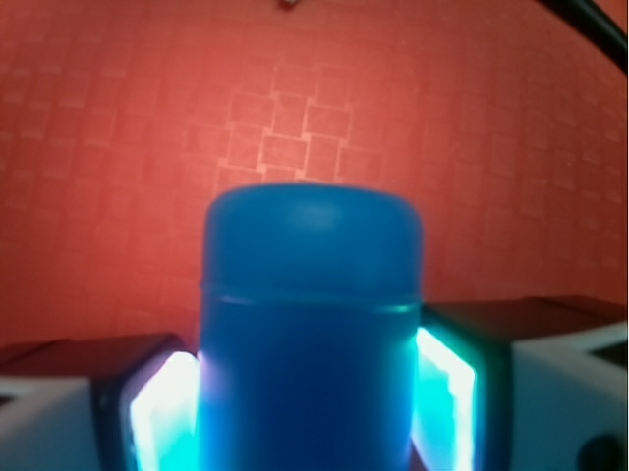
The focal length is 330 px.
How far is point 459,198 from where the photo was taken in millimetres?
74

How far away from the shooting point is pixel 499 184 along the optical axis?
2.97 inches

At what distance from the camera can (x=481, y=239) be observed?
0.074 m

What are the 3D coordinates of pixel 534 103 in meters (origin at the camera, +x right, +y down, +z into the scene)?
(0.059, -0.035, 0.077)

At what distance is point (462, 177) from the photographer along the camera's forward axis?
2.95 inches

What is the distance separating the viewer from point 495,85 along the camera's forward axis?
7.7 cm

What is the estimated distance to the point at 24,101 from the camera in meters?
0.072

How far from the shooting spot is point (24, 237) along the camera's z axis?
0.070 meters

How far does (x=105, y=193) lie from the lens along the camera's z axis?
7.1 cm

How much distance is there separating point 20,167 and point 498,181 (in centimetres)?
11.4

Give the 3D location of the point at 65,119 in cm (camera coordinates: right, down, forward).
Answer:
(-5.5, -2.9, 7.2)

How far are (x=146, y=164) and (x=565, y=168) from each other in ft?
0.333

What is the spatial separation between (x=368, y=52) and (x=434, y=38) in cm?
1.8

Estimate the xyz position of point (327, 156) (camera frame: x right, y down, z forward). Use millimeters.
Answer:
(7, -19, 73)

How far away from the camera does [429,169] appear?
0.074 meters

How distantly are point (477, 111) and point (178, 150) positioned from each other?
0.071 m

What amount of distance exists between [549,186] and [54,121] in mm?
121

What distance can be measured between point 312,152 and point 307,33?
29 millimetres
